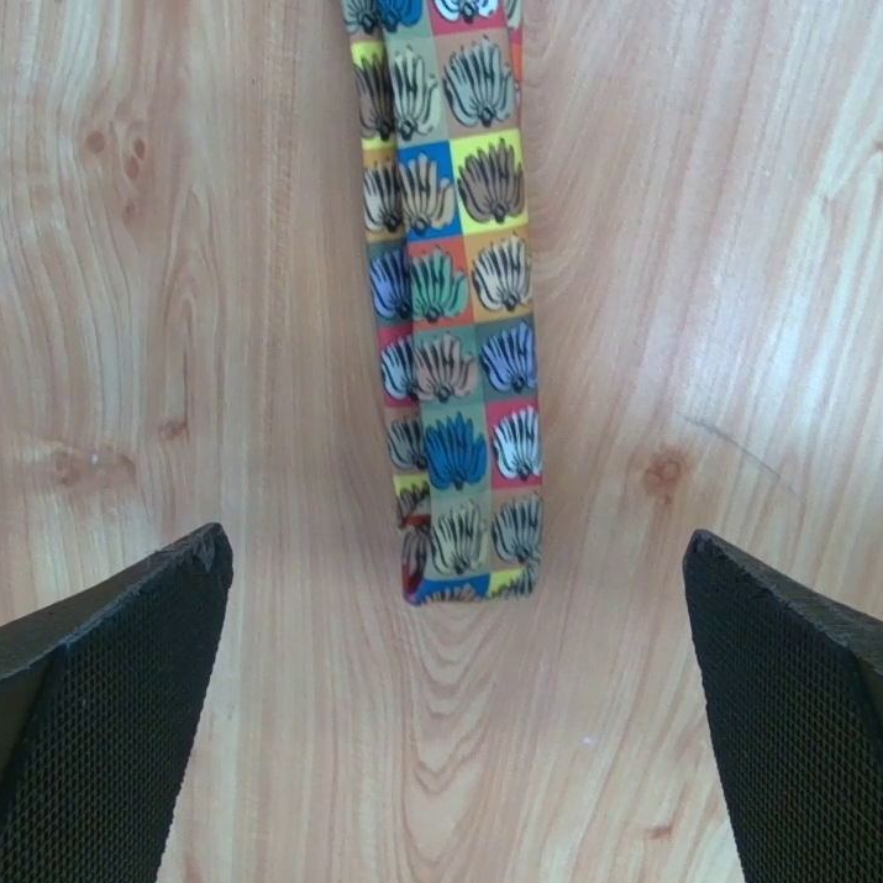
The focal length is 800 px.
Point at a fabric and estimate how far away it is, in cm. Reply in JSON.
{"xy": [435, 47], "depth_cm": 19.0}
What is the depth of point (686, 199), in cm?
20.8
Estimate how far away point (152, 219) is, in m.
0.21
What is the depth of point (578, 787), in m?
0.27
